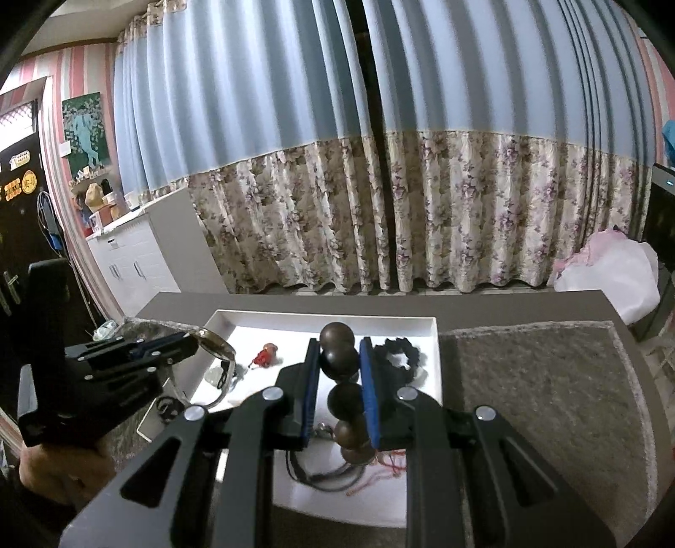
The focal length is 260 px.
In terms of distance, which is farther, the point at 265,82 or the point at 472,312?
the point at 265,82

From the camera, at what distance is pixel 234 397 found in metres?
0.285

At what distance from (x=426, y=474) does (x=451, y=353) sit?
284 mm

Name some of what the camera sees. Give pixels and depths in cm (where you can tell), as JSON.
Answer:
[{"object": "black scrunchie", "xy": [399, 352], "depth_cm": 29.5}, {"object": "watch", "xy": [215, 344]}, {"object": "tray", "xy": [321, 320]}]

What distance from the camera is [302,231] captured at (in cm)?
153.1

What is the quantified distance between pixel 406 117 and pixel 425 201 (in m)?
0.452

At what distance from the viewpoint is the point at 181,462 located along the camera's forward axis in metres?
0.041

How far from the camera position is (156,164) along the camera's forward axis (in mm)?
1375

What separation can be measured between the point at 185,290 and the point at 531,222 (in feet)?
6.357

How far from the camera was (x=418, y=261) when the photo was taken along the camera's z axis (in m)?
1.493

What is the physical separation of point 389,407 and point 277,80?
150.7 cm

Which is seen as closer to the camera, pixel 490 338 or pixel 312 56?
pixel 490 338

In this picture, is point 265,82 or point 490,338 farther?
point 265,82

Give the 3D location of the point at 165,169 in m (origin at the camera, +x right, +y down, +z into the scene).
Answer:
(-1.190, -0.743, 1.388)

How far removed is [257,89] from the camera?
110.8cm

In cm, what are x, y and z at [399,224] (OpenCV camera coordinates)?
(32.7, -27.9, 134.9)

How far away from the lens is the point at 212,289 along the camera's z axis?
1.381 meters

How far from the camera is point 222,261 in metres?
1.555
